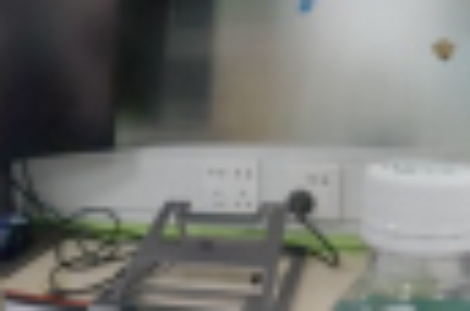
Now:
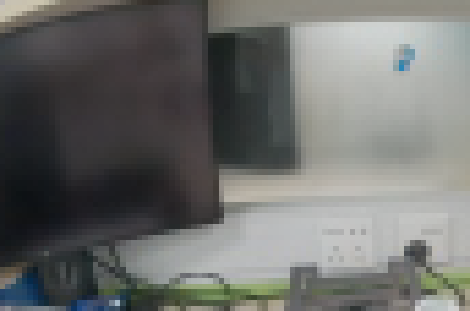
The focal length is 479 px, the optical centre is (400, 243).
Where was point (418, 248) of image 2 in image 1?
[302, 199]
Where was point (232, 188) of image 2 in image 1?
[136, 124]
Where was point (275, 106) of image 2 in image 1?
[182, 44]
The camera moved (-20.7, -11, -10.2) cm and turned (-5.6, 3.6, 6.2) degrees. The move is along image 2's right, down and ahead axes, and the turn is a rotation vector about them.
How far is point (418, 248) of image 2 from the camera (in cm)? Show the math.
In image 1: (302, 199)
Lens distortion: small
With the camera's turn undone = (302, 199) rotated by (5.6, -3.6, -6.2) degrees = (262, 163)
Disparity in x = 262 - 418 = -156 px
Pixels from centre = 262 - 400 = -138 px
Depth = (focal length * move right - pixels from centre * move ahead) / disparity = (479 * (-20.7) - (-138) * (-10.2)) / (-156) = (-9915.3 - 1407.6) / (-156) = -11322.9 / (-156) = 72.6 cm
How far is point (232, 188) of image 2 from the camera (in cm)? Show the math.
In image 1: (136, 124)
Lens distortion: too large to triangulate
Depth ~ 68.7 cm
